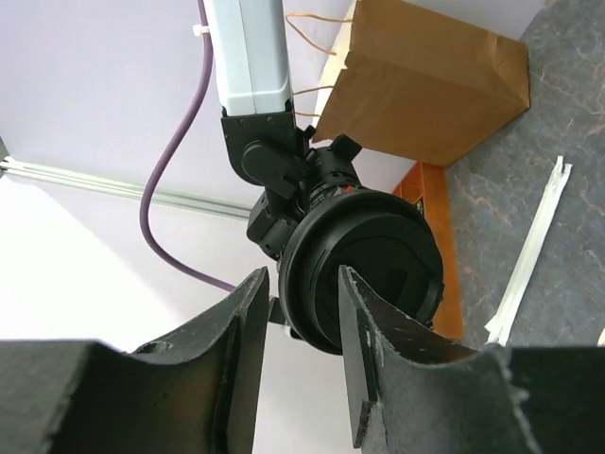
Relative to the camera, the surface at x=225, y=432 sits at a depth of 6.9 centimeters.
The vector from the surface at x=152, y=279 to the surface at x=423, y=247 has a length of 75.6 centimeters.
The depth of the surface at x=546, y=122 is 48.1 centimeters.
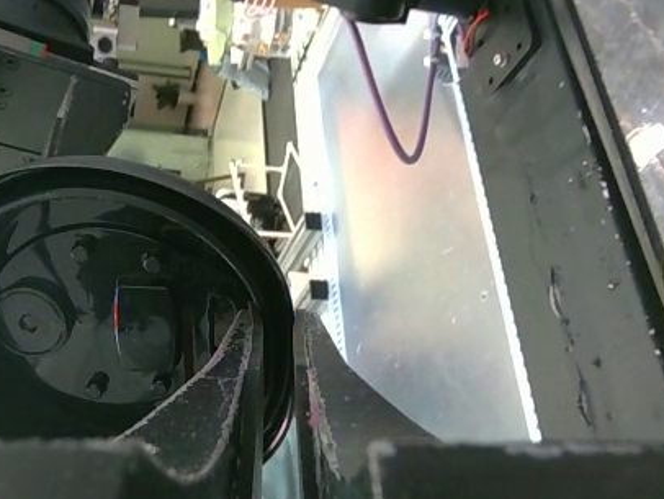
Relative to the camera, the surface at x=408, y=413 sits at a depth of 64.6 centimeters.
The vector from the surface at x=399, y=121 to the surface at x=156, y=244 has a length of 59.3 centimeters.
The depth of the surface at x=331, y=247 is 91.0 centimeters.
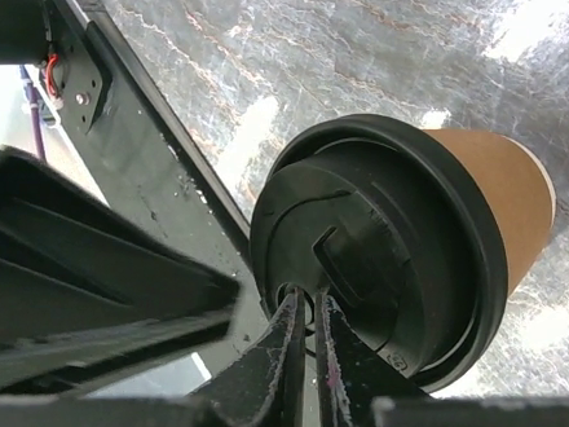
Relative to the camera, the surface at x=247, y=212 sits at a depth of 33.5 centimeters.
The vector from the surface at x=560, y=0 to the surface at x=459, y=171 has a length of 10.2 centimeters.
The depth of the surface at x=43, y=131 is 53.2 centimeters.
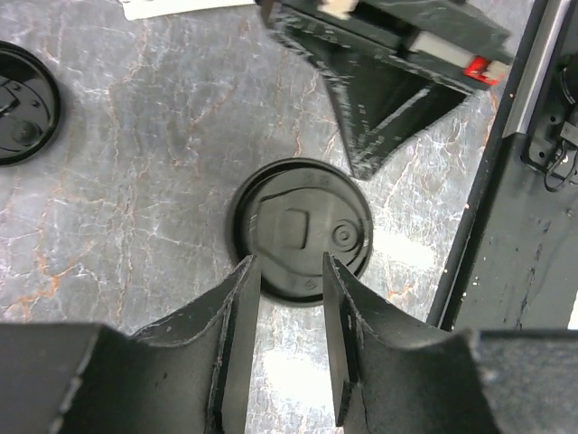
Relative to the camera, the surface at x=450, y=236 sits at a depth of 32.8 centimeters.
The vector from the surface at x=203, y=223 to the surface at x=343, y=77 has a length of 18.1 centimeters.
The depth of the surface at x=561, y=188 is 34.3 centimeters.
